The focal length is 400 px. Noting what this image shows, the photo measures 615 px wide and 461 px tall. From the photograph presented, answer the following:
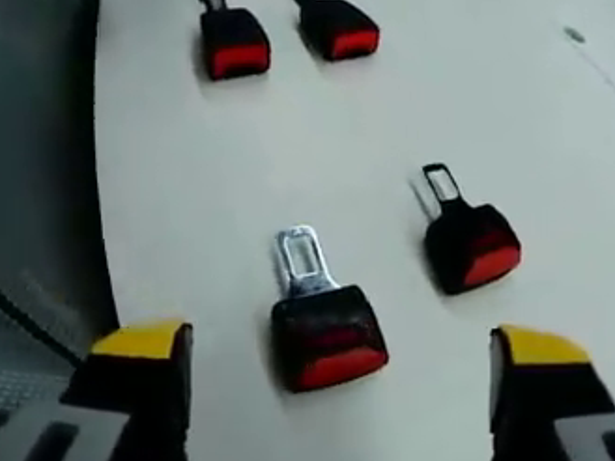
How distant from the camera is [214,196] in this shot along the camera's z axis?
240mm

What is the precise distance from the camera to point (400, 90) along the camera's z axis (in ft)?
1.016

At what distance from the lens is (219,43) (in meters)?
0.263

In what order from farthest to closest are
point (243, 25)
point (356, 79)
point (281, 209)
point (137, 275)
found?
point (356, 79) → point (243, 25) → point (281, 209) → point (137, 275)

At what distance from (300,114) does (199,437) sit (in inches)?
8.79

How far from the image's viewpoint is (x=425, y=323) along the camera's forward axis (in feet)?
0.723

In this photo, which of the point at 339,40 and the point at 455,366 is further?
the point at 339,40

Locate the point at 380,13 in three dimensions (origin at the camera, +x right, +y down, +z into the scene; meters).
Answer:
(0.077, -0.225, 0.365)

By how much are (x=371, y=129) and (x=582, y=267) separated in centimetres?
19.8

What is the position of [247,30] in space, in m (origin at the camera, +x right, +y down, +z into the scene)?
(-0.048, -0.152, 0.275)

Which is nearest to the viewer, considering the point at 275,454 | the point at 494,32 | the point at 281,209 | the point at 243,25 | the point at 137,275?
the point at 275,454

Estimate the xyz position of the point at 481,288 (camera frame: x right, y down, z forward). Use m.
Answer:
(0.109, 0.040, 0.235)

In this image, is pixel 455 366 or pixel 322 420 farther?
pixel 455 366

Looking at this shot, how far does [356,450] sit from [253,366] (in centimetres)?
6.9

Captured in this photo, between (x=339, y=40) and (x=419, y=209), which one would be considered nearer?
(x=419, y=209)

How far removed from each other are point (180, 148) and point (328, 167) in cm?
10.1

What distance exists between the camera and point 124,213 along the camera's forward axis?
226mm

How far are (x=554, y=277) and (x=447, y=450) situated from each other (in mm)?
144

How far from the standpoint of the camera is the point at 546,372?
8.0 centimetres

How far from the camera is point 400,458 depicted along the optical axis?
7.19 inches

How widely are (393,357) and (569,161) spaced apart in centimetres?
24.9

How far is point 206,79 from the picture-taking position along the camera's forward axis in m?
0.287

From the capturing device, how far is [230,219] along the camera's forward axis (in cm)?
23.5
